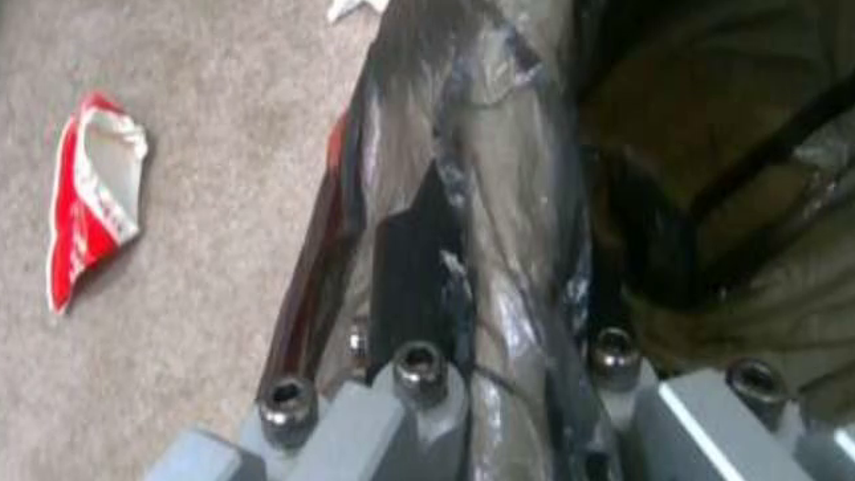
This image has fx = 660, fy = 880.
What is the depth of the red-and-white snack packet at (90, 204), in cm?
60.0
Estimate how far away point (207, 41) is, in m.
0.725
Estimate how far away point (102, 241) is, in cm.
58.9
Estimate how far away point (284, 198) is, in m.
0.612
